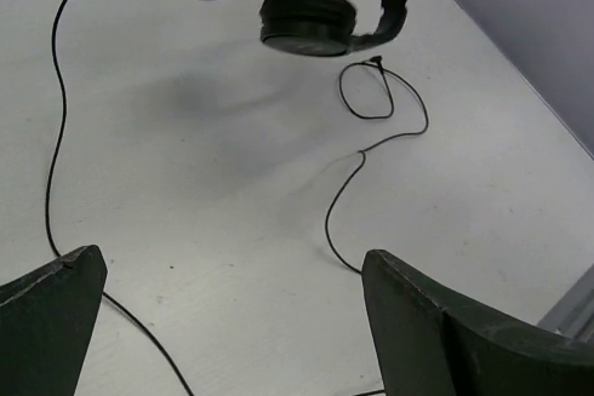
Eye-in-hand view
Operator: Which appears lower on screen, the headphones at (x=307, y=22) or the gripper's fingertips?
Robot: the gripper's fingertips
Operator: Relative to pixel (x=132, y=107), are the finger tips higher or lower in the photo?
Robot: lower
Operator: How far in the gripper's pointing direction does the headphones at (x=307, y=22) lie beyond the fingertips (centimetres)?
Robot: 21.5 centimetres
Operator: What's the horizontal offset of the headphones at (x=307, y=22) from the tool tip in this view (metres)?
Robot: right by 0.044 metres
